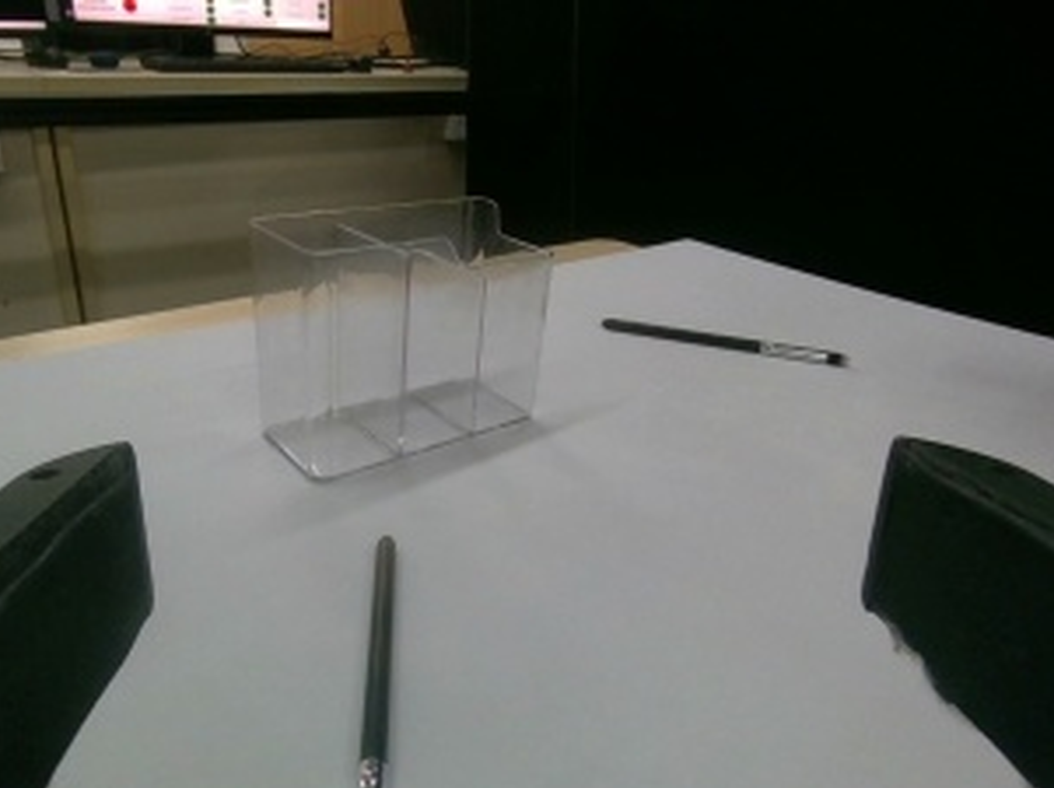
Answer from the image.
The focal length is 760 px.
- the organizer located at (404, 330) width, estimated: 133 mm
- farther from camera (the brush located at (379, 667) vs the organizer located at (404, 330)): The organizer
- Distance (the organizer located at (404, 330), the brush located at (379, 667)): 136 mm
